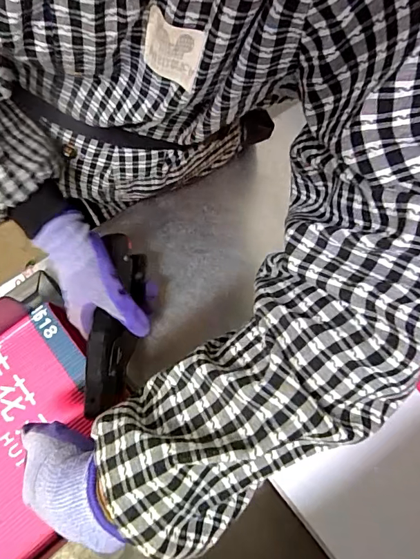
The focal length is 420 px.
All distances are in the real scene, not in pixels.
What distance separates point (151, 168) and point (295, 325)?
281mm

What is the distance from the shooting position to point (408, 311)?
204 mm

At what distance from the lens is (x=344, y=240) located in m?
0.207

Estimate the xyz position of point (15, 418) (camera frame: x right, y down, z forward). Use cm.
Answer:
(-18.3, 13.1, 39.3)

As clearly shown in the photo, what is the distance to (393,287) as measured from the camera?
0.649 ft

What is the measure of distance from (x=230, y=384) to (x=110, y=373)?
20.1cm

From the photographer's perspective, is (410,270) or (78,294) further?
(78,294)

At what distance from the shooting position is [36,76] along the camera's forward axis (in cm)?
33.5

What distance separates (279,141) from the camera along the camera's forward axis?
23.80 inches

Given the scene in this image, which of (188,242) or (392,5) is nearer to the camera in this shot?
(392,5)

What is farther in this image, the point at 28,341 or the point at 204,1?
the point at 28,341

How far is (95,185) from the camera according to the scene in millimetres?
450

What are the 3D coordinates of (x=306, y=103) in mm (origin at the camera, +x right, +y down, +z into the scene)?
(55, -101, 240)

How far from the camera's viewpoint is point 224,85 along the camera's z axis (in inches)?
10.38

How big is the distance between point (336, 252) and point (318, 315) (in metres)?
0.035

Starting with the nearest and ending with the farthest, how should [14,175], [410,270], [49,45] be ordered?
[410,270] → [49,45] → [14,175]

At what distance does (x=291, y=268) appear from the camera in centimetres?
22.3

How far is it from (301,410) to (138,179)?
323 mm

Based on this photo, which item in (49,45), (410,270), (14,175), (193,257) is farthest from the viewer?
(193,257)

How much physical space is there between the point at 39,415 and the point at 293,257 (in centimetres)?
30.2

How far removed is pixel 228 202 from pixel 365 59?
0.473 m

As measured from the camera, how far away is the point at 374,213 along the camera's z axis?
0.206 m

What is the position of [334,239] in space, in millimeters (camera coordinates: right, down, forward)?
(63, -20, 211)
